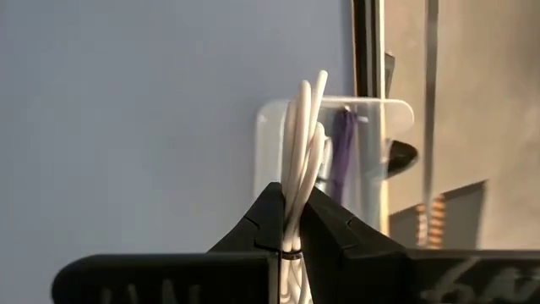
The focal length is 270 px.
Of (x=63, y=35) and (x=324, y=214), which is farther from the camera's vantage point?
(x=63, y=35)

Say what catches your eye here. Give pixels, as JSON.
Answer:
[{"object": "white folded USB-C cable", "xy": [306, 127]}, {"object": "dark purple cable", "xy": [343, 145]}]

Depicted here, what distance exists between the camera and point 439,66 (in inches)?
58.98

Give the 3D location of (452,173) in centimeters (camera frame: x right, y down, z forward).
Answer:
(116.6, 13.5, 175.8)

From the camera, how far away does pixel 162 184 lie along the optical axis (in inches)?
11.57

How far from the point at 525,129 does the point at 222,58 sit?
2461 mm

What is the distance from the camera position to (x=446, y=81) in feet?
5.076

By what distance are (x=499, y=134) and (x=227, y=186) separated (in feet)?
7.187

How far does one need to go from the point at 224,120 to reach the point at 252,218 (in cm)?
23.5

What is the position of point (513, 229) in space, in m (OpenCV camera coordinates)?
(1.964, 0.621, 2.221)

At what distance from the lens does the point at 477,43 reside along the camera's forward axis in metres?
1.565

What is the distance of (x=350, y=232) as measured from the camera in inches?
2.65

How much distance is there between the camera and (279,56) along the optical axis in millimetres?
303

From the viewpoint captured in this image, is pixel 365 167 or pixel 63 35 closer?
pixel 63 35

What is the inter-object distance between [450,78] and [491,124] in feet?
1.742

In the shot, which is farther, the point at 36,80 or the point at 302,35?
the point at 302,35

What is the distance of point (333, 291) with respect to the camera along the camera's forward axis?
65mm

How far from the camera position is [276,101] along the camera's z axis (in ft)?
1.038
